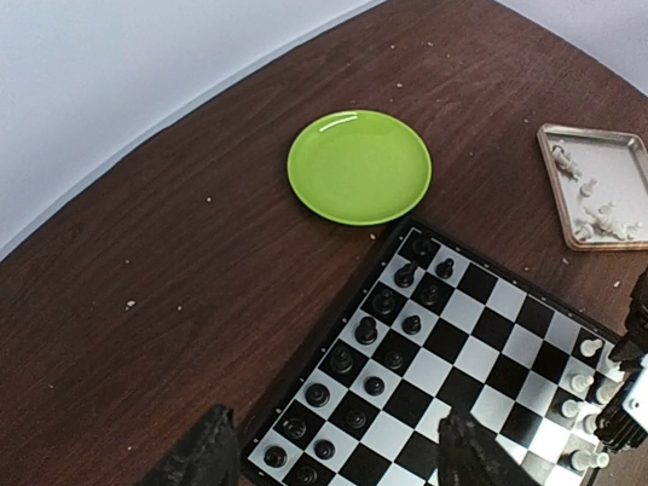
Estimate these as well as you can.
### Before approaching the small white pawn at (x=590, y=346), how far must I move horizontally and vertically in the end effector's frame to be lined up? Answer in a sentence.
Move the gripper 23.4 cm to the right and 15.1 cm down.

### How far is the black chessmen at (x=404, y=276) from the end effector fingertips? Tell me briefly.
roughly 26.2 cm

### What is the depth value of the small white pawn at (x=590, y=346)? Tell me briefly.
Approximately 31.2 cm.

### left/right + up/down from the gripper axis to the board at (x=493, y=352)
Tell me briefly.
It's 13.5 cm to the right and 15.1 cm down.

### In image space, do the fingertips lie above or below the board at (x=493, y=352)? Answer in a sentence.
The fingertips appear below the board at (x=493, y=352) in the camera image.

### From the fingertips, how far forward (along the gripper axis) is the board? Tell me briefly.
Roughly 18.1 cm.

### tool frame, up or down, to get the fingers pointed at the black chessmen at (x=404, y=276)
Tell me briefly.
Go down.

